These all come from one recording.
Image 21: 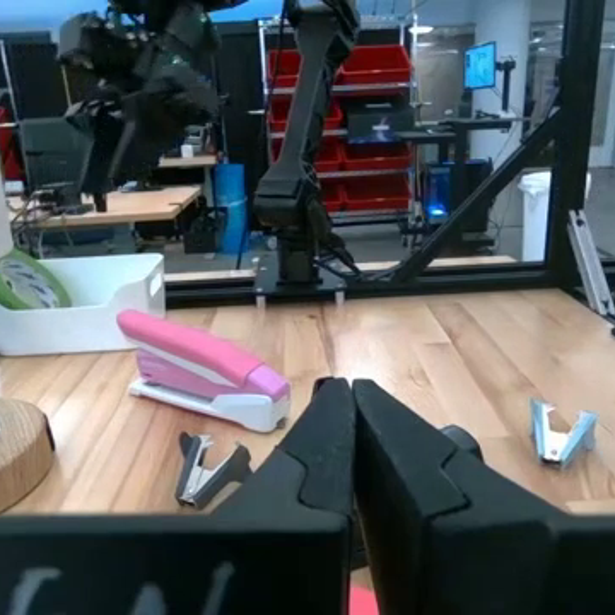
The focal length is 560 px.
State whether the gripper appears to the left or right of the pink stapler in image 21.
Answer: right
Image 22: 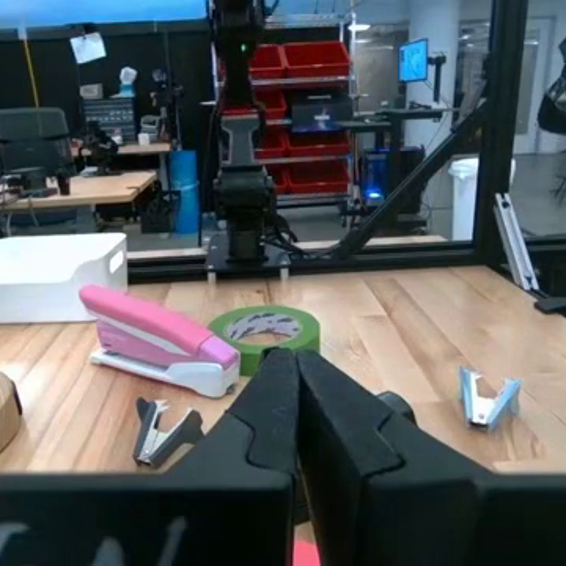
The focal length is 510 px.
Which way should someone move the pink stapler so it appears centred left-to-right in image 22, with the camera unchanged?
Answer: right
